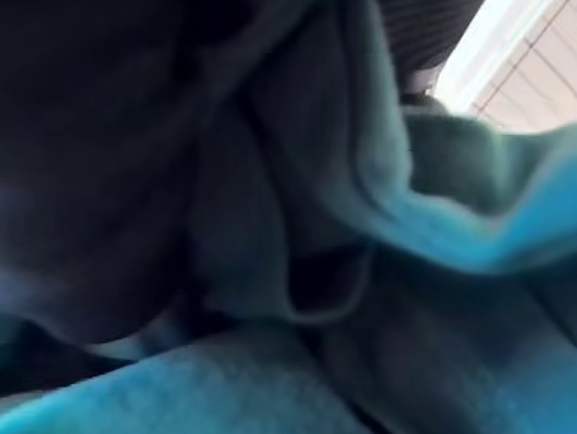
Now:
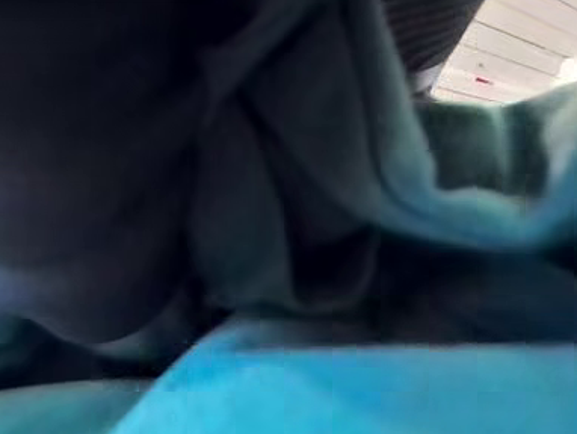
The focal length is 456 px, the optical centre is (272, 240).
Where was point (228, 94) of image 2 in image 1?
on the gripper
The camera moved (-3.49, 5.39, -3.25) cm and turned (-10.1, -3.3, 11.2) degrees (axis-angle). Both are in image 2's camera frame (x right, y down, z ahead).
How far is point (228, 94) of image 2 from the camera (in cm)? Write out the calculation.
In image 1: it moves with the camera, so can't triangulate
Depth by eye ~ 6.2 cm
